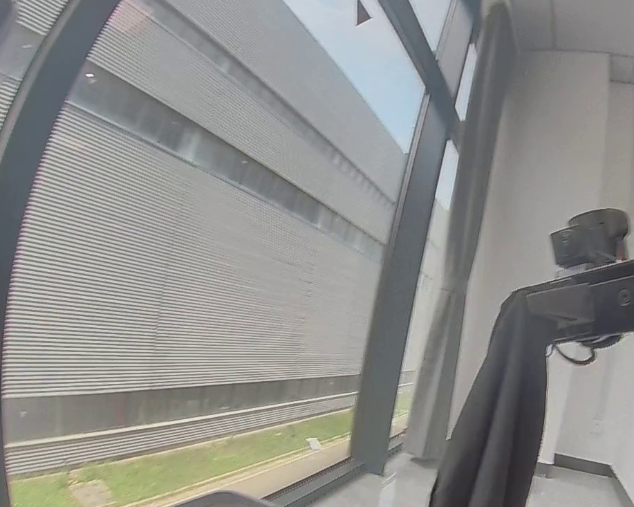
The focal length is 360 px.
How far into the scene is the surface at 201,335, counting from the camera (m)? approx. 0.98 meters
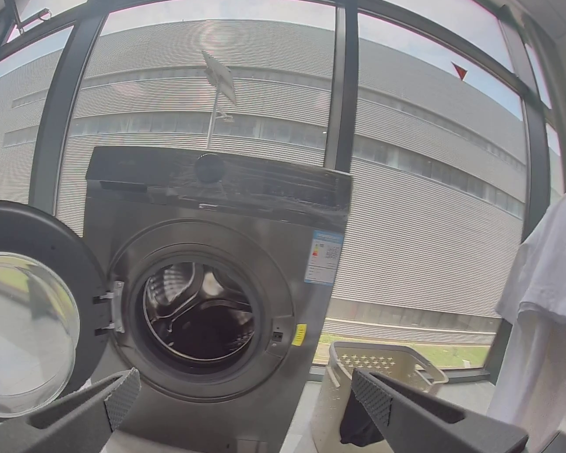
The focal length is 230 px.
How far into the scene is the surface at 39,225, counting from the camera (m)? approx. 0.26 meters
